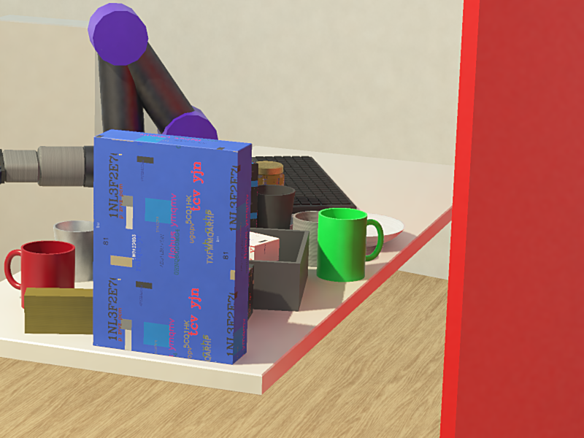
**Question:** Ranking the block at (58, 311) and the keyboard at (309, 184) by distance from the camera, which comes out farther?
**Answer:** The keyboard

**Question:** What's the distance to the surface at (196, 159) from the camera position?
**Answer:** 2.38 metres

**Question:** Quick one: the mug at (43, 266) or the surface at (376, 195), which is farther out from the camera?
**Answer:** The surface at (376, 195)

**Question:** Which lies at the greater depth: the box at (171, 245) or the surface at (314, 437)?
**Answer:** The surface at (314, 437)

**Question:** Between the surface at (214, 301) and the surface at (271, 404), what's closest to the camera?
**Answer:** The surface at (214, 301)

